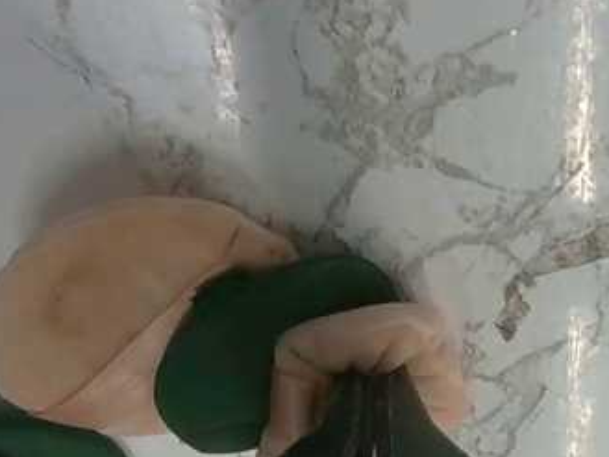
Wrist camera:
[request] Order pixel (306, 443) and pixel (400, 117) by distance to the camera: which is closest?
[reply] pixel (306, 443)
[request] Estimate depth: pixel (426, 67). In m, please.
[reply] 0.123
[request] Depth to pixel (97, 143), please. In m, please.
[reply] 0.134
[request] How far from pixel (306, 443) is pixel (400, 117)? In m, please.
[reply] 0.059
